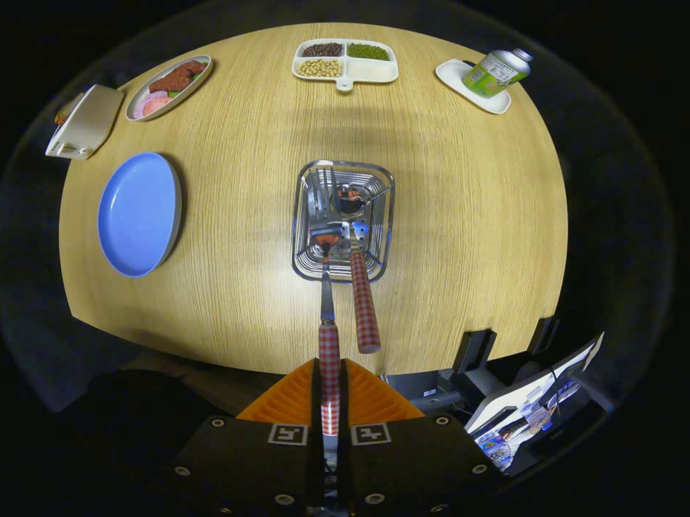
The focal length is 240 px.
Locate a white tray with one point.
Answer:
(494,103)

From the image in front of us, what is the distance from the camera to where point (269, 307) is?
28.4 cm

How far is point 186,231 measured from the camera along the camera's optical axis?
0.875ft

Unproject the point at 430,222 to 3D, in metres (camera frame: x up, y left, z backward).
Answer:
(0.050, -0.103, -0.269)

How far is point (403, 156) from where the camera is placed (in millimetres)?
257

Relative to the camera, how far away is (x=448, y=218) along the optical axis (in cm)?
26.8

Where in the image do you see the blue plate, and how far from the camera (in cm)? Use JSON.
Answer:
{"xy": [138, 214], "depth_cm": 25.1}

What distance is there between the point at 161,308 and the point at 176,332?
5.2 centimetres

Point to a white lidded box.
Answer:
(84, 121)

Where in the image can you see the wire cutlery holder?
(343, 219)

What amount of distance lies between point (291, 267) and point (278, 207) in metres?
0.084

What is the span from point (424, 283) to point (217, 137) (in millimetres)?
356

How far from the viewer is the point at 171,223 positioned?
0.756ft

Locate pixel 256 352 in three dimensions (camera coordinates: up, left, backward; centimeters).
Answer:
(-15.4, 12.5, -29.6)

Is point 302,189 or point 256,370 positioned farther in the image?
point 256,370

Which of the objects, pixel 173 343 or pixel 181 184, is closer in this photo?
pixel 181 184

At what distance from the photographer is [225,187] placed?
0.852 ft

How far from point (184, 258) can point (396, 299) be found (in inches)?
11.47

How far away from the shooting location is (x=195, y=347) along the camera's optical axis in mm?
297

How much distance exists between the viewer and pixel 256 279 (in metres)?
0.278

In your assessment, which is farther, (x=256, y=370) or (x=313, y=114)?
(x=256, y=370)
